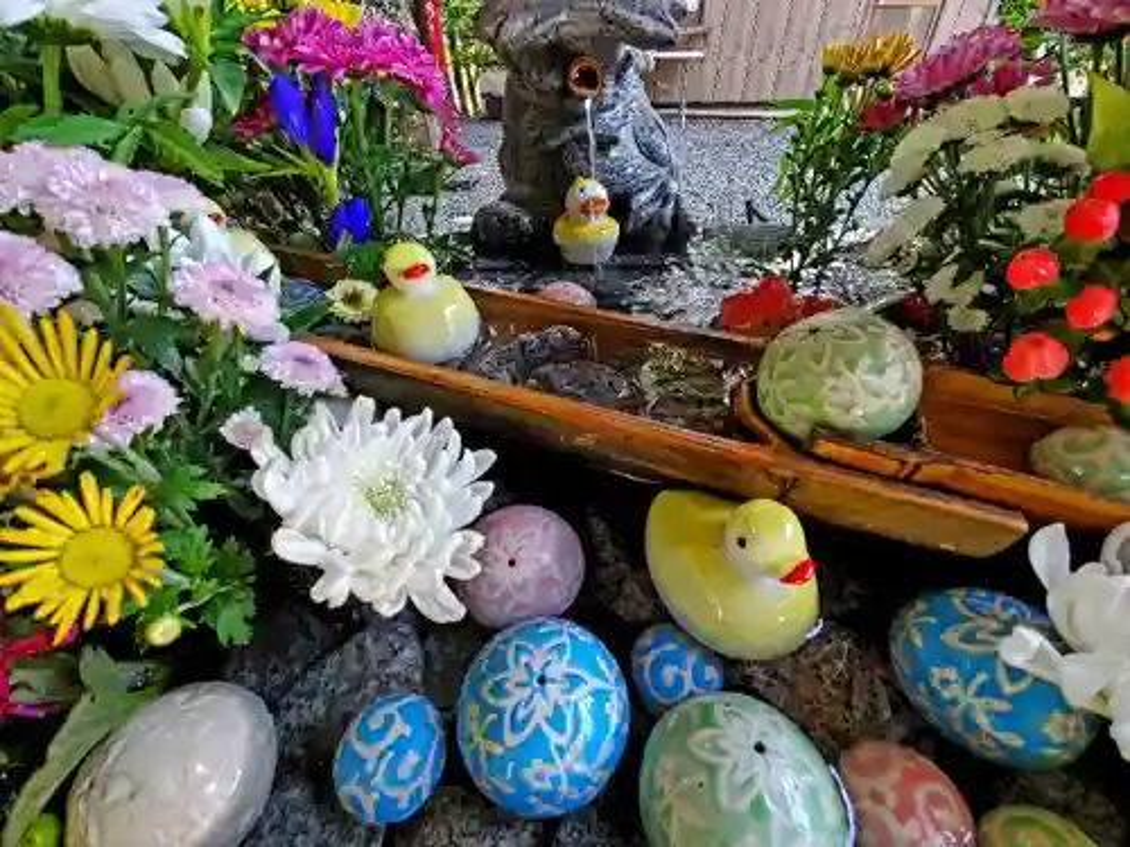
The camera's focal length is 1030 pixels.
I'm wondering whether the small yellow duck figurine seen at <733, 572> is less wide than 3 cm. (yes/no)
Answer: No
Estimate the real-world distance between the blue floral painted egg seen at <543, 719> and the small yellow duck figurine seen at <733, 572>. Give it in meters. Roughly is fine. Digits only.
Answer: 0.10
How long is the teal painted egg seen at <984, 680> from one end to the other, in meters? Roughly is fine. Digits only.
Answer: 0.09
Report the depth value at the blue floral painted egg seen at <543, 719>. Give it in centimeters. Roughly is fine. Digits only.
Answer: 43
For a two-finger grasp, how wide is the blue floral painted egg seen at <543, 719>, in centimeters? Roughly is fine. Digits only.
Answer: 7
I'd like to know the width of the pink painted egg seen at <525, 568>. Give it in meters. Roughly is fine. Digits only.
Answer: 0.06
